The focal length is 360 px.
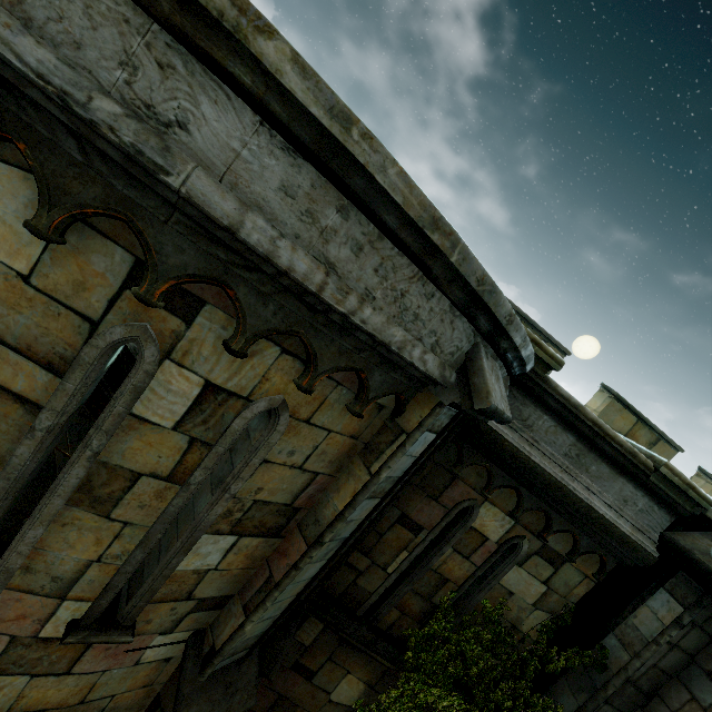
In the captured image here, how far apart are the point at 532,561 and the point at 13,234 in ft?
22.1

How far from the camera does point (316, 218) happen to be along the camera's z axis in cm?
197

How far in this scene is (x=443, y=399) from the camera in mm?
3133

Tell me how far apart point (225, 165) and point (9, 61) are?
3.00 feet

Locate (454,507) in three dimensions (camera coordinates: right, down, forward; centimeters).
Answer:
(141, 217, 509)

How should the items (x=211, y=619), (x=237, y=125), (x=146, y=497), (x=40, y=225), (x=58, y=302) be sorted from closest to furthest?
(x=237, y=125), (x=40, y=225), (x=58, y=302), (x=146, y=497), (x=211, y=619)

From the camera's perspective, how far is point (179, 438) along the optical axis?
252 cm

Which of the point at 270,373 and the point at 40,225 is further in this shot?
the point at 270,373

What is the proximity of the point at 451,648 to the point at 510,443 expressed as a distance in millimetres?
3311

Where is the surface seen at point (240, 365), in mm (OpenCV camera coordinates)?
(-790, 65, 2441)

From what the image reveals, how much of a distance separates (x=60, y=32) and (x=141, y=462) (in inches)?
92.9

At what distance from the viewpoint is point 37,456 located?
2311 mm

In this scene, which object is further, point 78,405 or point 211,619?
point 211,619

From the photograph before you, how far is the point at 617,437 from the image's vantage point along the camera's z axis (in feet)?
15.3

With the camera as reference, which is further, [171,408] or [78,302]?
[171,408]

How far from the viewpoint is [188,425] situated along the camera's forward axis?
2.50 m

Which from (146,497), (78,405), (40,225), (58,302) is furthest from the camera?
(146,497)

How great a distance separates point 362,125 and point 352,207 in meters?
0.40

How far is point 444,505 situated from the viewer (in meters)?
5.12

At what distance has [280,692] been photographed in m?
5.49

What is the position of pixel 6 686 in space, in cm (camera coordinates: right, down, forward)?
(-286, 271, 291)

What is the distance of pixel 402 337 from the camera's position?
8.25 ft

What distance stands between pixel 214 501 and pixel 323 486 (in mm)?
1037
